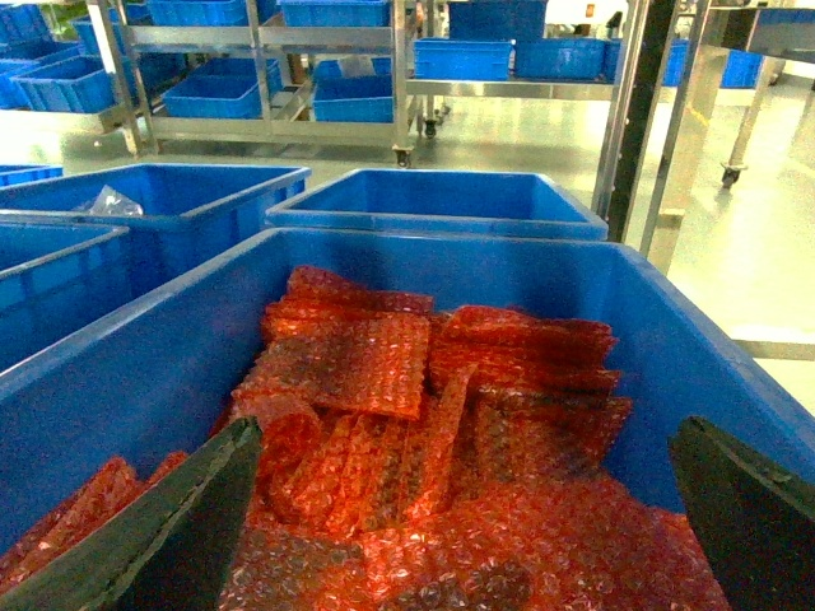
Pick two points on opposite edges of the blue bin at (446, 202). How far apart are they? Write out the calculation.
Actual size: about 34.7 cm
Edge pixels: (295, 197), (585, 207)
Size in pixels = sqrt((585 - 295)^2 + (207 - 197)^2) = 290 px
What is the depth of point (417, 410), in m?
0.342
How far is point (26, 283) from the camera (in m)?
0.396
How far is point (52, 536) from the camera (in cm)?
22.5
